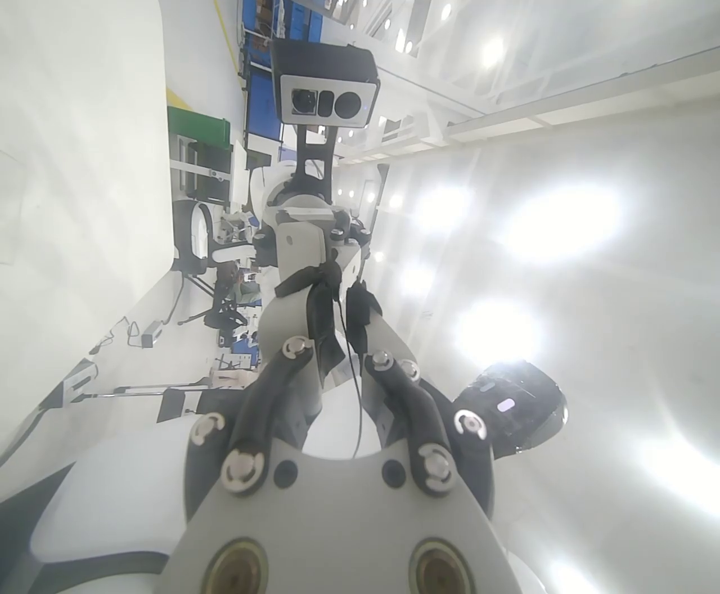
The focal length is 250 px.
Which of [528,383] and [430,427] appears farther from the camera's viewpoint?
[528,383]

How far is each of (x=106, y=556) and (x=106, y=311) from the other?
338 mm

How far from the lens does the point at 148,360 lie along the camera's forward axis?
87.48 inches

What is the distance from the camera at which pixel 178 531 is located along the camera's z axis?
0.31 metres

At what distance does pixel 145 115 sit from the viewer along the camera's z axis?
506mm

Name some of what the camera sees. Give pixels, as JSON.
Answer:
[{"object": "thin black zip tie", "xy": [347, 343]}]

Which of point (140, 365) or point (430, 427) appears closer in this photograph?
point (430, 427)

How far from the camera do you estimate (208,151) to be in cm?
228.9

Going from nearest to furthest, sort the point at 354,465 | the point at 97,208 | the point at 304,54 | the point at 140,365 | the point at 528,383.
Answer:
1. the point at 354,465
2. the point at 304,54
3. the point at 97,208
4. the point at 528,383
5. the point at 140,365

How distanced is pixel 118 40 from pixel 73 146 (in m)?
0.22

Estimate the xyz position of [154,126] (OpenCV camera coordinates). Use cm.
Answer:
(-41.8, -36.9, 54.9)

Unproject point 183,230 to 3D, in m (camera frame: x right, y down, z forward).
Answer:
(-1.440, -0.568, 2.224)

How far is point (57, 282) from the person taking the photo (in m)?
0.33

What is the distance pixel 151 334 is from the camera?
211.2 centimetres

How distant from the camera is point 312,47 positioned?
15.0 centimetres

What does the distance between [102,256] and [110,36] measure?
33.6 centimetres

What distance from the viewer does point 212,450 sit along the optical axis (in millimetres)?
67

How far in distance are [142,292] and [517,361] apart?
873 millimetres
